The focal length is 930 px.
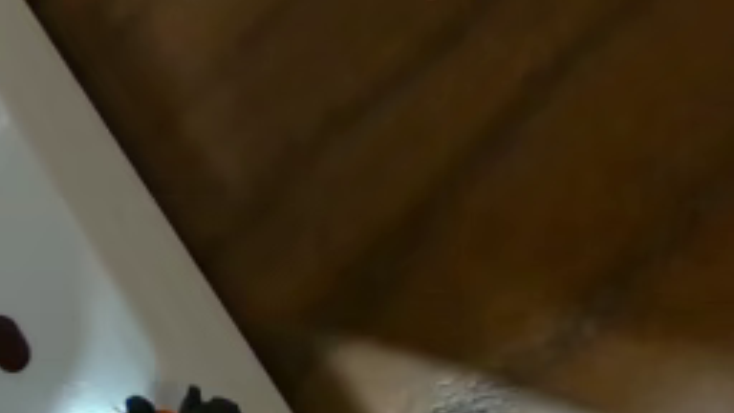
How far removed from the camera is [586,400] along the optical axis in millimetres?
108

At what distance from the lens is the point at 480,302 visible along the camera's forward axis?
0.357 feet

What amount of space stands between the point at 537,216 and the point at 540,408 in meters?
0.022

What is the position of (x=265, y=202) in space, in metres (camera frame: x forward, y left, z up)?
(0.113, 0.013, 0.001)

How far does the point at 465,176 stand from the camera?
0.347ft

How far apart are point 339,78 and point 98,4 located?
1.29 inches

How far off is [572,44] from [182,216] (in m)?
0.050

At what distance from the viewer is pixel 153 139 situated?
115 mm

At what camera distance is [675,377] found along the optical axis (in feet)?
0.346

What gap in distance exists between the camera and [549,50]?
10.1 cm

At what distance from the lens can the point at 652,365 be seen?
10.6 cm

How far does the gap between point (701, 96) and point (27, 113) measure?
7.0cm

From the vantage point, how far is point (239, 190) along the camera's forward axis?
0.114 m

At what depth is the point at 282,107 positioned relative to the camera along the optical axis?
0.360 feet

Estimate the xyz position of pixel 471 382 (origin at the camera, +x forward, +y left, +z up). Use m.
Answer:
(0.111, -0.011, -0.020)

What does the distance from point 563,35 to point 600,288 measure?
2.6cm

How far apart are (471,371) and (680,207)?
28mm

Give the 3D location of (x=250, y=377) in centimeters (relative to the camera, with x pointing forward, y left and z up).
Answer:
(11.3, 1.4, -2.1)
